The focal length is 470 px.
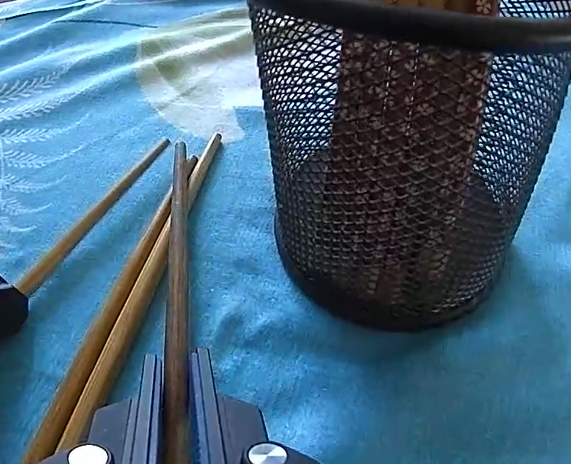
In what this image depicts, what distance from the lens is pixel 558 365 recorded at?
0.406ft

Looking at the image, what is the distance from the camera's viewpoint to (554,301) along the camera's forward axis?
0.451 feet

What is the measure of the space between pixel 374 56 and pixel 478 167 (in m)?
0.034

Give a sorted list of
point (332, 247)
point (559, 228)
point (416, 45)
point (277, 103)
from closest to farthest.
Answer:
point (416, 45) → point (277, 103) → point (332, 247) → point (559, 228)

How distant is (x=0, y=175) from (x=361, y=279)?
0.171 m

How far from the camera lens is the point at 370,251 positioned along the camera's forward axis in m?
0.118

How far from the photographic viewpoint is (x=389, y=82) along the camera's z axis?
80 mm

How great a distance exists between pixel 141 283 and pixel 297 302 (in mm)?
50

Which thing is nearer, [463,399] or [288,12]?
[288,12]

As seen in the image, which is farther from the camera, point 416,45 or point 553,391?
point 553,391

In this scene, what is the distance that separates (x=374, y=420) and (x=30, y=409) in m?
0.102

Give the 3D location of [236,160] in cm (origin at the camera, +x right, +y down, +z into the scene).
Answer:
(-1.9, -2.8, 18.5)

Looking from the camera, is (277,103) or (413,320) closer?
(277,103)

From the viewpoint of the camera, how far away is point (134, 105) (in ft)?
0.701

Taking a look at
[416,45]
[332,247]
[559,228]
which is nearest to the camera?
[416,45]

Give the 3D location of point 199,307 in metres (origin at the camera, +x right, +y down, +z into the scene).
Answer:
(-0.027, 0.024, 0.144)

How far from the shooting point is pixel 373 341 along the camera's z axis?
0.134 meters

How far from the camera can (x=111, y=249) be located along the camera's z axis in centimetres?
16.0

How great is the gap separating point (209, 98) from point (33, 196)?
3.66 inches

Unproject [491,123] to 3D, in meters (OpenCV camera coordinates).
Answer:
(0.041, -0.021, 0.084)

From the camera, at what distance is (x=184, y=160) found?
18.4 cm

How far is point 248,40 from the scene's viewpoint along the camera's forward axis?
0.242 meters

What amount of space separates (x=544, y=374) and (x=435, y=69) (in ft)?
0.326
